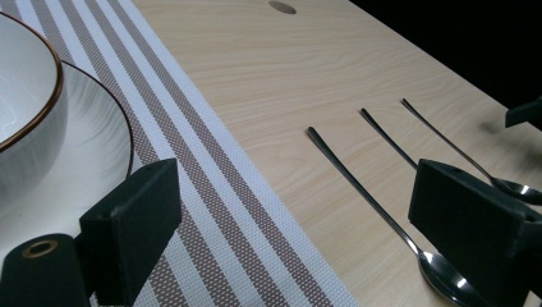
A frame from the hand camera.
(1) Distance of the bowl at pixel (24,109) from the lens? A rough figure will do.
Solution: About 0.13 m.
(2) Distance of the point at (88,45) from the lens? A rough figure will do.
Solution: About 0.25 m.
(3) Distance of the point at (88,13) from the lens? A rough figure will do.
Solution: About 0.28 m.
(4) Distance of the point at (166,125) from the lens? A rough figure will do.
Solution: About 0.21 m.
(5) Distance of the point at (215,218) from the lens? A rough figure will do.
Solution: About 0.17 m.
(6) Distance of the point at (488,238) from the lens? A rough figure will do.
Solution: About 0.07 m.
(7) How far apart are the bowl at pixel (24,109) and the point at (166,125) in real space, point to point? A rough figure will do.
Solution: About 0.09 m.
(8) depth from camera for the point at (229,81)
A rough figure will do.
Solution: About 0.27 m.
